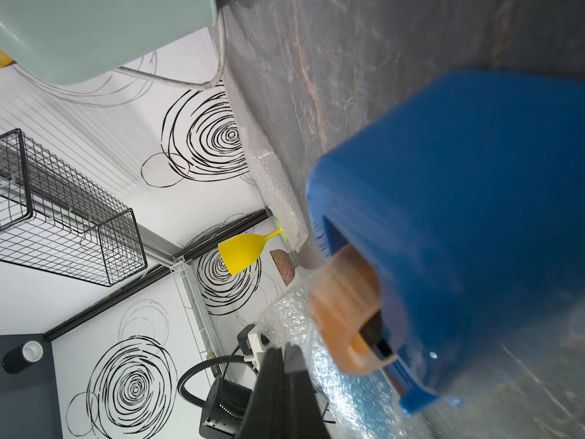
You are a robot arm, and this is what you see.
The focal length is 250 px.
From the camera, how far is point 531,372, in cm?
It's roughly 9.2 cm from the lens.
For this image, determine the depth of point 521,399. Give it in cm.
About 10.4 cm.
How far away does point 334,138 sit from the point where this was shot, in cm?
Point 334,138 sits about 15.0 cm away.
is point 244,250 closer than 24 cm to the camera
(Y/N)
N.
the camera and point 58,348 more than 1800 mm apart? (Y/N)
N.
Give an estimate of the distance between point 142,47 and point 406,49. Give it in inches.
About 8.2 in apart.
